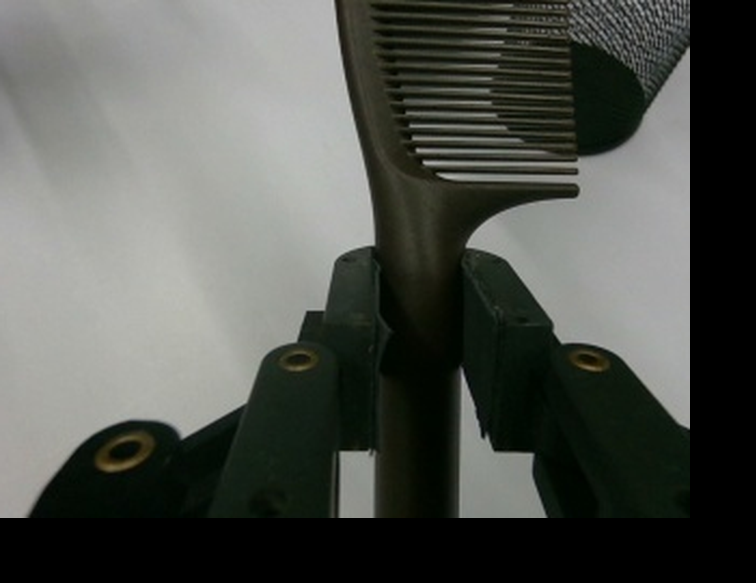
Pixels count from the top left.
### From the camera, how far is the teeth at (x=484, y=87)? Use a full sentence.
The z-distance from the camera to the teeth at (x=484, y=87) is 8.2 cm.

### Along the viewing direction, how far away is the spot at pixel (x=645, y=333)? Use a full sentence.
The distance between the camera and the spot at pixel (x=645, y=333) comes out to 19.2 cm.

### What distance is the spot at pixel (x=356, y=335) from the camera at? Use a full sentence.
From where the picture was taken, the spot at pixel (x=356, y=335) is about 7.1 cm away.

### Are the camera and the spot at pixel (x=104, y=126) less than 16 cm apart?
No

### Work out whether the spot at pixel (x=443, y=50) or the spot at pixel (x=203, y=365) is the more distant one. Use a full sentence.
Given the spot at pixel (x=443, y=50) and the spot at pixel (x=203, y=365), the farther one from the lens is the spot at pixel (x=203, y=365).

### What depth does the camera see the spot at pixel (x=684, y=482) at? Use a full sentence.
In camera coordinates, the spot at pixel (x=684, y=482) has a depth of 4.5 cm.

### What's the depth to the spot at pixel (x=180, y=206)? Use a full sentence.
The estimated depth of the spot at pixel (x=180, y=206) from the camera is 24.1 cm.

